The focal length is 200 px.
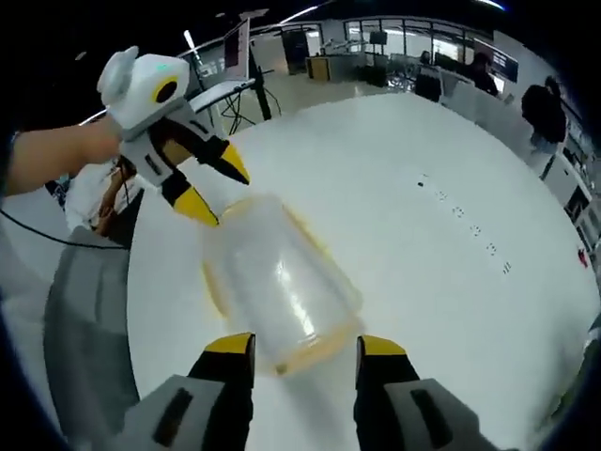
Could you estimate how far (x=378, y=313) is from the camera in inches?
7.83

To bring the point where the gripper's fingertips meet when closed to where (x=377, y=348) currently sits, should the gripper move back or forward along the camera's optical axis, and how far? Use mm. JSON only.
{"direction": "back", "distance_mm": 43}

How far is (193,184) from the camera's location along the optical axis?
1.349ft

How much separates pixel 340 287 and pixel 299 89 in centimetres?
434.4

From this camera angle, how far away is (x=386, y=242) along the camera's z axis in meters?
0.246

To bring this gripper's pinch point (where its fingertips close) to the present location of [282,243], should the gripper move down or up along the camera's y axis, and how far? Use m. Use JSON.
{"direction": "up", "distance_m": 0.049}

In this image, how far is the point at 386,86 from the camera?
9.897ft

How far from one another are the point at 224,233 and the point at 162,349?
213 mm

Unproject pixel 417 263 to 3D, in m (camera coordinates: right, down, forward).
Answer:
(0.148, 0.031, 0.222)

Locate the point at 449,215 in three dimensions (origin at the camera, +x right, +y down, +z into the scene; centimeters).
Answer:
(23.6, -3.8, 25.1)

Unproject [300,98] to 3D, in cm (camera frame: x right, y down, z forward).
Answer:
(-1.5, -245.8, 281.4)

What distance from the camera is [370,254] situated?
24.1cm

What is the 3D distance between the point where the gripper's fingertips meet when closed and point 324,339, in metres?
0.085

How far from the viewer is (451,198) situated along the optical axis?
26.9cm

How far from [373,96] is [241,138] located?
0.554 m

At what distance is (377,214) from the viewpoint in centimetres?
27.4

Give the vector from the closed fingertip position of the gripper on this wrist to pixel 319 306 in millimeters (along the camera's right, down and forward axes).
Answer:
(9, 21, 88)

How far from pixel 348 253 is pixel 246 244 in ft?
0.476

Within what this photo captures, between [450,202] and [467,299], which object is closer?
[467,299]

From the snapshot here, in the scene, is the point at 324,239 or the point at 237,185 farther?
the point at 237,185

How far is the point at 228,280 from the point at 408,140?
1.567 feet

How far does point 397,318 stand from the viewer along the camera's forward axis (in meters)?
0.190

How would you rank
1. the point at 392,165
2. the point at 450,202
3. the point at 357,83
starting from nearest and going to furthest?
the point at 450,202, the point at 392,165, the point at 357,83

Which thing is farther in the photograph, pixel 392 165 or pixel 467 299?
pixel 392 165

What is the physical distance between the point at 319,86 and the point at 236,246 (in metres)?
4.330

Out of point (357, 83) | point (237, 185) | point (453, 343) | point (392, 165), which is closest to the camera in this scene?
point (453, 343)

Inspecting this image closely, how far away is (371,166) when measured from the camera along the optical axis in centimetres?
33.8
